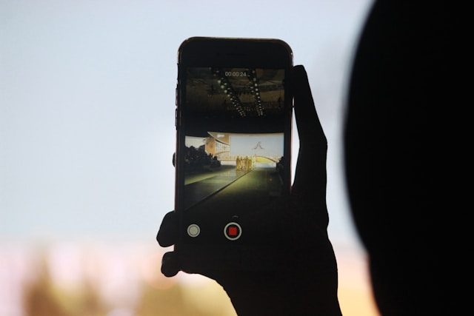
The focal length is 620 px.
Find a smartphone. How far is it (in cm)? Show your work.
Position in the image: (231, 148)
Opposite edges: (220, 268), (240, 39)
Span in the image = √((240 - 220)² + (268 - 39)²) = 230 px
True span ≈ 13.4 cm
Depth = focal length · true span / span in the image = 620 · 13.4 / 230 = 36.1 cm
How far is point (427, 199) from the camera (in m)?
0.394
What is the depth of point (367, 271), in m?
0.400
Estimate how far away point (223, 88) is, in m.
0.361
